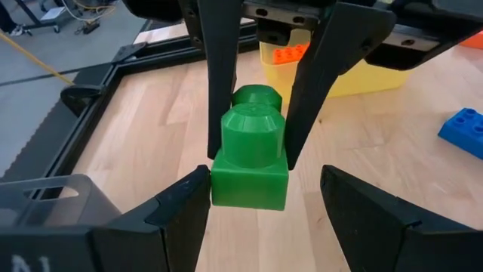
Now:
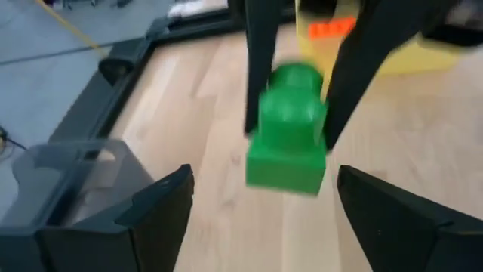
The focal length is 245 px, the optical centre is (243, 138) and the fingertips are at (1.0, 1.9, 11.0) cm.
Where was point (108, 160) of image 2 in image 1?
[70, 197]
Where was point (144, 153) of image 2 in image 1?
[111, 187]
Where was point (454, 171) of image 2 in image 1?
[414, 183]
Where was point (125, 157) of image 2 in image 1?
[90, 192]
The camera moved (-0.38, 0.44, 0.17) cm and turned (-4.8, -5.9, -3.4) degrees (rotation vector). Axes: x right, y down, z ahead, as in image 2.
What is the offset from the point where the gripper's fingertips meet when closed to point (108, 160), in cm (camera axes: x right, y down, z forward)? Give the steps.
Same point in image 1: (70, 197)
Lens distortion: small
Without the rotation = (70, 197) rotated by (4.8, 5.9, 3.4) degrees = (105, 164)
Disparity in y = 164 - 160 = 4 px, too small to triangulate
Depth: about 24.8 cm
Right of the camera = (x - centre x) * depth / focal length = (108 - 243) * 24.8 / 245 = -13.7 cm
Down from the camera = (y - centre y) * depth / focal length = (160 - 138) * 24.8 / 245 = 2.2 cm
Offset = (right, down, depth) - fingertips = (-13.7, 2.2, 24.8) - (1.0, 1.9, 11.0) = (-14.7, 0.3, 13.8) cm
Is that point where the fingertips would close? no
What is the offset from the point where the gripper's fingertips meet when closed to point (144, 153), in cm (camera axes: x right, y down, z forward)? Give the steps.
Same point in image 1: (111, 187)
Lens distortion: small
Without the rotation = (111, 187) rotated by (4.8, 5.9, 3.4) degrees = (141, 157)
Disparity in y = 157 - 153 = 4 px, too small to triangulate
Depth: about 31.0 cm
Right of the camera = (x - centre x) * depth / focal length = (144 - 243) * 31.0 / 245 = -12.5 cm
Down from the camera = (y - centre y) * depth / focal length = (153 - 138) * 31.0 / 245 = 1.9 cm
Offset = (right, down, depth) - fingertips = (-12.5, 1.9, 31.0) - (1.0, 1.9, 11.0) = (-13.5, 0.0, 20.0) cm
Is that point where the fingertips would close? no
